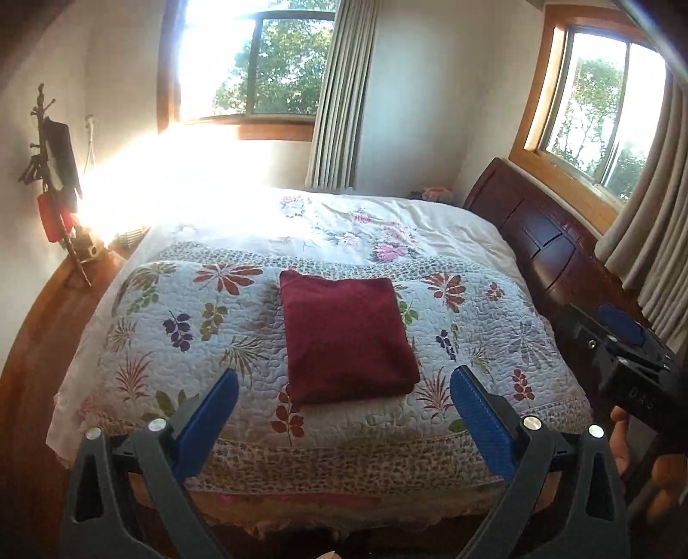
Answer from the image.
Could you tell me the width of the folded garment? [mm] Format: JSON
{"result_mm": 223}
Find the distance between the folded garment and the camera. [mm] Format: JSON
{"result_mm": 468}
